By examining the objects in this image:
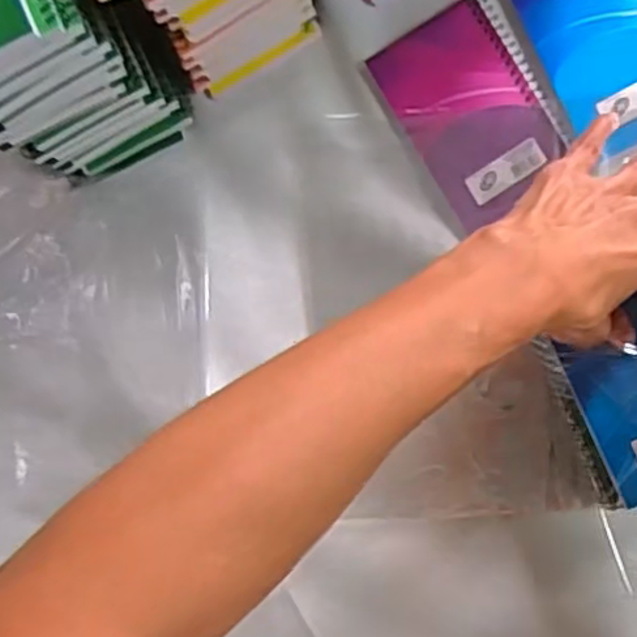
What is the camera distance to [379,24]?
533 millimetres

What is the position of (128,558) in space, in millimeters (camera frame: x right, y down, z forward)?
(-52, 68, 227)

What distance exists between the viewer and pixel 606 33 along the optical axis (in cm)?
48.8

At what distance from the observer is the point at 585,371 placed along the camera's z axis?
0.419 metres

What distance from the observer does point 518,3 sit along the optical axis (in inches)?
20.04

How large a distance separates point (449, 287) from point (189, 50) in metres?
0.297

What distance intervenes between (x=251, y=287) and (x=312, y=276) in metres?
0.043

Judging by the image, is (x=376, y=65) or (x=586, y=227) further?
(x=376, y=65)

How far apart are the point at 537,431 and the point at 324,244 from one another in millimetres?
185

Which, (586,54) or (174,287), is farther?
(174,287)

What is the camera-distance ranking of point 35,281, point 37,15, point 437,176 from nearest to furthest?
point 37,15 → point 437,176 → point 35,281

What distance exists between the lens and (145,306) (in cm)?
56.5

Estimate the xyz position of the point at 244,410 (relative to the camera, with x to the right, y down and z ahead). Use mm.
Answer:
(-22, 30, 255)

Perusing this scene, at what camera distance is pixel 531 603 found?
46.2 cm

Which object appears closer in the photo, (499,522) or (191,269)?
(499,522)

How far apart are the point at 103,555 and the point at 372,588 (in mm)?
304

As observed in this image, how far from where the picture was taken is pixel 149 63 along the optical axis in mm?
550

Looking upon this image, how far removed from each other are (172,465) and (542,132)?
347mm

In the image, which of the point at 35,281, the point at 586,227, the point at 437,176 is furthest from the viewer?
the point at 35,281

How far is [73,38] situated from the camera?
47.3cm

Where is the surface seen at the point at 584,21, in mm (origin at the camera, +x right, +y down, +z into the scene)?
(167, -183, 494)

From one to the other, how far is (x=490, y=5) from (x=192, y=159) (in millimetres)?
218

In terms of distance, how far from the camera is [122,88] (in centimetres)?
53.2
